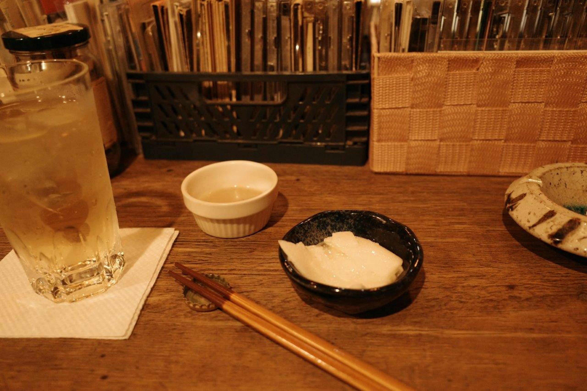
Of the white ceramic ramekin near (234,211) and the black plastic crate near (254,124), the shallower in depth is the white ceramic ramekin.
For the white ceramic ramekin near (234,211), the width is 7.2 centimeters.
The real width of the black ceramic dish near (363,230) is roughly 9.7 centimeters.
Physically, the black plastic crate near (254,124) is about 22.0 centimeters in length.
In camera coordinates, the black ceramic dish near (363,230) has a depth of 46.4 centimeters.
